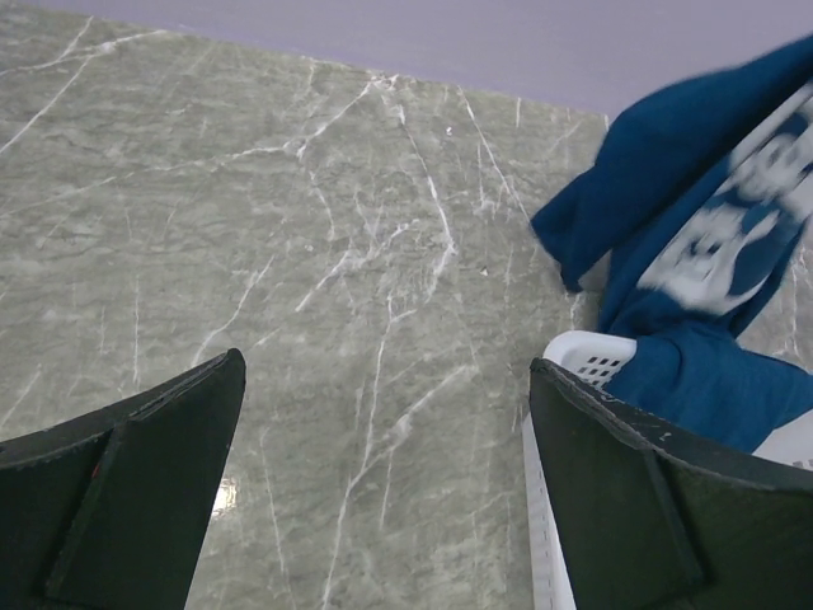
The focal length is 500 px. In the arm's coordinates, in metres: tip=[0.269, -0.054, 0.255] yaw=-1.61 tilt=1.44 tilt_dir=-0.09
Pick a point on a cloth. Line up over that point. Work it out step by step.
Cloth: at (699, 184)
Spot straight below the gripper: (286, 506)
Error right in the image ≈ 0.267 m
Error up in the image ≈ 0.225 m
Image right, in the arm's axes = (cos(yaw), sin(yaw)) = (cos(-1.61), sin(-1.61)) = (-0.039, -0.999)
Image up, in the arm's axes = (-sin(yaw), cos(yaw)) = (0.999, -0.039)
Move = error right × image right + error up × image up = 0.267 × (-0.039, -0.999) + 0.225 × (0.999, -0.039) = (0.214, -0.276) m
New position = tip + move = (0.269, -0.054) + (0.214, -0.276) = (0.483, -0.330) m
Length of the move = √(0.214² + (-0.276)²) = 0.349 m
Lined up before moving (within 0.02 m)? 0.349 ≥ 0.02, so no
